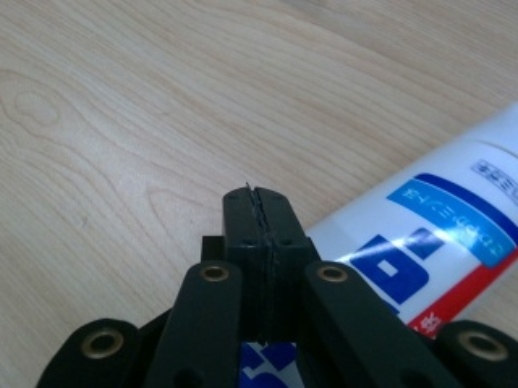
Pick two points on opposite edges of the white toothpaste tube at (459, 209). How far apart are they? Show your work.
Real size ≈ 4.5 cm
Opposite edges: (426, 155), (500, 275)
Size in the image = √((500 − 426)² + (275 − 155)²) = 141 px
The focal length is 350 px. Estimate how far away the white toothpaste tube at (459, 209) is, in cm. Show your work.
Distance from the camera = focal length × real size ÷ size in the image = 350 × 4.5 ÷ 141 = 11.2 cm
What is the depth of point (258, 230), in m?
0.084
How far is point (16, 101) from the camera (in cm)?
15.6
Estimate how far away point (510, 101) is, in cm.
15.5
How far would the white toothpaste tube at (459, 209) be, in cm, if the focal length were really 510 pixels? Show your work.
Distance from the camera = focal length × real size ÷ size in the image = 510 × 4.5 ÷ 141 = 16.3 cm
